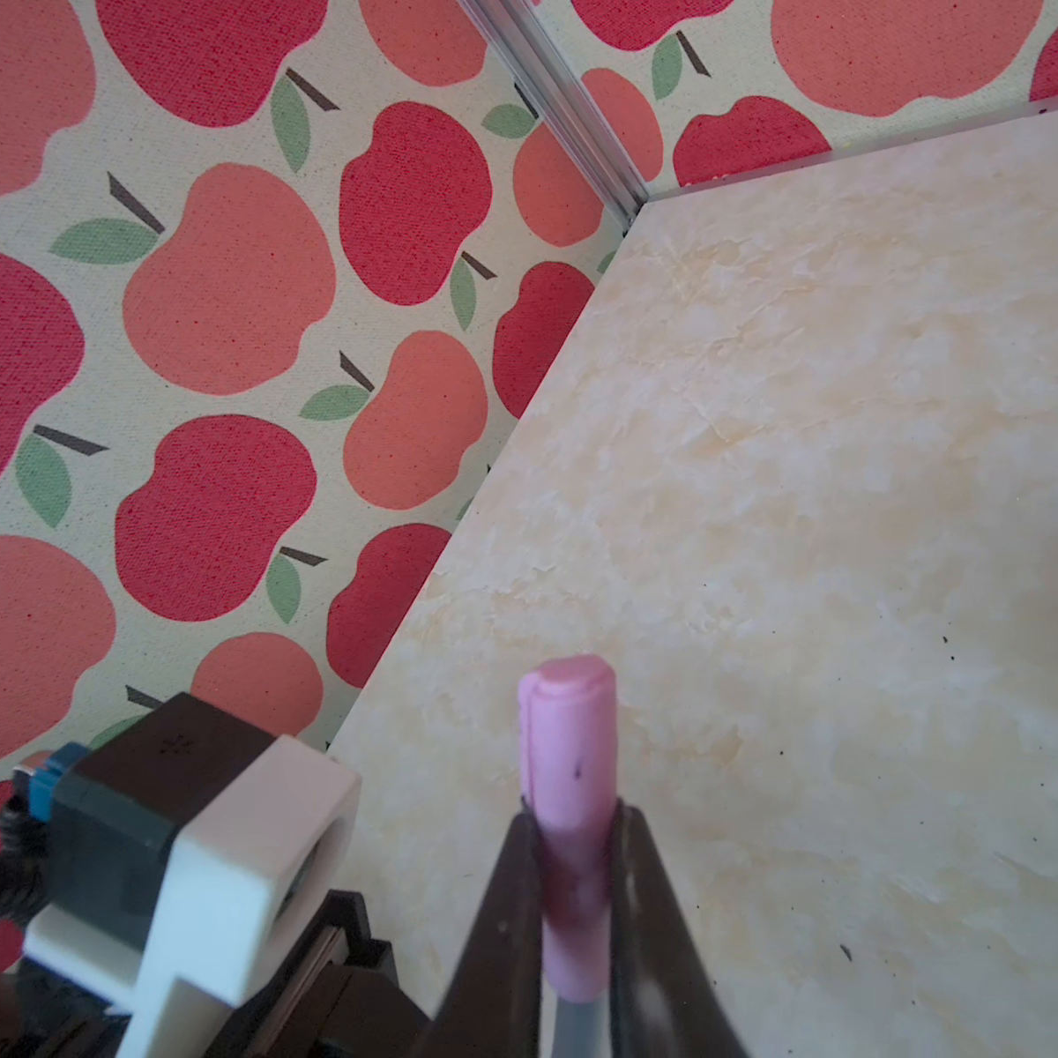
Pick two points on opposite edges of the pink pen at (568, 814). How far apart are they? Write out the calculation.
Actual size: about 5.1 cm
Edges: (566, 659), (572, 1002)
Size in pixels = sqrt((572 - 566)^2 + (1002 - 659)^2) = 343 px
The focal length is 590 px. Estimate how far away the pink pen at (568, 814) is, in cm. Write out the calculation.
Distance from the camera = focal length * actual size / size in pixels = 590 * 5.1 / 343 = 8.8 cm
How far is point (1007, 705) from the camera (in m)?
0.259
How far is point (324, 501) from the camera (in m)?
0.594
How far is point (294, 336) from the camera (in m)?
0.548
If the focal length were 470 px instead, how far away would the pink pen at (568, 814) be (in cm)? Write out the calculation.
Distance from the camera = focal length * actual size / size in pixels = 470 * 5.1 / 343 = 7.0 cm
